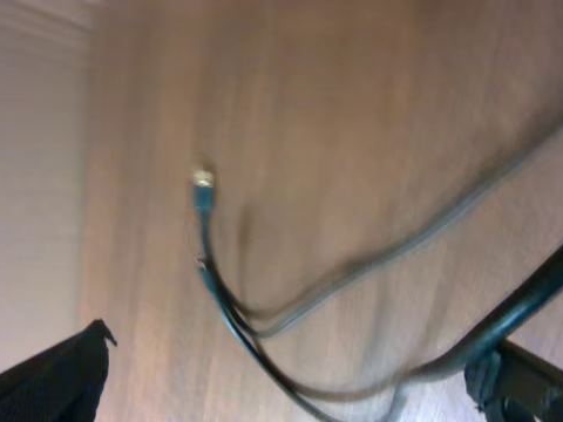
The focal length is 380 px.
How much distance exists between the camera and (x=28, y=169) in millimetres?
419

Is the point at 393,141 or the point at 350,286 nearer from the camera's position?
the point at 393,141

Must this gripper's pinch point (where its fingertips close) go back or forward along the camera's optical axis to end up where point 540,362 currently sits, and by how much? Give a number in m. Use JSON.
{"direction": "back", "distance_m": 0.022}

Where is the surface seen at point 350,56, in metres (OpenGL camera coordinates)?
(0.043, 0.096, -0.234)

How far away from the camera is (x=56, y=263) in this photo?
18.21 inches

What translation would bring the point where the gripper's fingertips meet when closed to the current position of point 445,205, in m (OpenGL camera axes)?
(0.086, 0.037, -0.108)

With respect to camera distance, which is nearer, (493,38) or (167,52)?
(493,38)

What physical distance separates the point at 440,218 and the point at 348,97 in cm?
9.2

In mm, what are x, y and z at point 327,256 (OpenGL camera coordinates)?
(31, -30, -250)

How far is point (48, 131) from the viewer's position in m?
0.426

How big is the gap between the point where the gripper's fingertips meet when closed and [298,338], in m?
0.182

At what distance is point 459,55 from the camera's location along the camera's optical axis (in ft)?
0.639

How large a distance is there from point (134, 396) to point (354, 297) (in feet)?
0.993

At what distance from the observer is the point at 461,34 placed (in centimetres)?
19.4

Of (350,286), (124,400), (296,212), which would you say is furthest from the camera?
(124,400)

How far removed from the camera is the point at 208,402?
33.3 cm

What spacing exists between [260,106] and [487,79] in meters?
0.151

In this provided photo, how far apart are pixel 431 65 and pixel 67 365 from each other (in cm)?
20.9

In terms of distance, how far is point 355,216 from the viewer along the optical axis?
0.236 meters

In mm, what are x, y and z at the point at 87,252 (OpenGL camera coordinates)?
(-232, -50, -461)

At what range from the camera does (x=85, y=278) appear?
0.468 metres

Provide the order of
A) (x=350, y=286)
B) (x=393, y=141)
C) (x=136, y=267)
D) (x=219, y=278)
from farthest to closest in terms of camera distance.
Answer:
(x=136, y=267), (x=219, y=278), (x=350, y=286), (x=393, y=141)

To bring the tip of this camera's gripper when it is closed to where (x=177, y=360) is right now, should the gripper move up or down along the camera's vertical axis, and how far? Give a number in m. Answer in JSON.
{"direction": "down", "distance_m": 0.105}

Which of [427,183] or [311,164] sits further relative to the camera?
[311,164]

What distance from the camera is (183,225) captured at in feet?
1.126

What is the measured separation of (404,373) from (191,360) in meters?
0.200

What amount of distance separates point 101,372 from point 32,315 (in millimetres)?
446
